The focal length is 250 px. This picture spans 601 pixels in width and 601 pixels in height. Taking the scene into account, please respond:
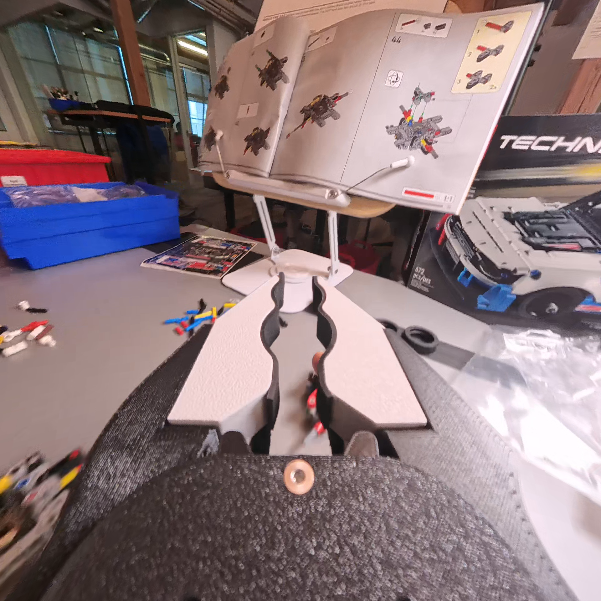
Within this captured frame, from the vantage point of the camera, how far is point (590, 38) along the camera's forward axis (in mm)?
1461

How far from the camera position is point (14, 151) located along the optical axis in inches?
29.00

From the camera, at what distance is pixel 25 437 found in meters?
0.203

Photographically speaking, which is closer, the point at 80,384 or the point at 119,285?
the point at 80,384

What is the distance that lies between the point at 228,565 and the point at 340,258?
70.64 inches

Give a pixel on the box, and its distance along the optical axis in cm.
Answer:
[520, 243], 32.5 cm

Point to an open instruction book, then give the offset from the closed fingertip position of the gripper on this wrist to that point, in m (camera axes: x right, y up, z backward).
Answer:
[357,97], offset (0.067, 0.224, -0.143)

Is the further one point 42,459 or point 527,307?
point 527,307

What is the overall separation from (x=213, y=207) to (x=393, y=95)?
12.254 ft

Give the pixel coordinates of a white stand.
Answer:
(286, 269)

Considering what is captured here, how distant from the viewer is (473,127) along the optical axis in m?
0.255

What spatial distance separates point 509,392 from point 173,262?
1.795ft

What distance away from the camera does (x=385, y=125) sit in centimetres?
28.8

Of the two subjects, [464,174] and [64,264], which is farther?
[64,264]

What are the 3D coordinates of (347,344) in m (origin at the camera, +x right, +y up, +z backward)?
(0.016, -0.015, -0.087)

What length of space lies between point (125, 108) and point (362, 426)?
12.091ft

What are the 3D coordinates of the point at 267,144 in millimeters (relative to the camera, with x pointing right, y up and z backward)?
(-46, 218, -352)

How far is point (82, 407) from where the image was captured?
228 mm

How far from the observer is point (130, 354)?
285mm

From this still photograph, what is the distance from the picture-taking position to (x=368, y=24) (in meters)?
0.289
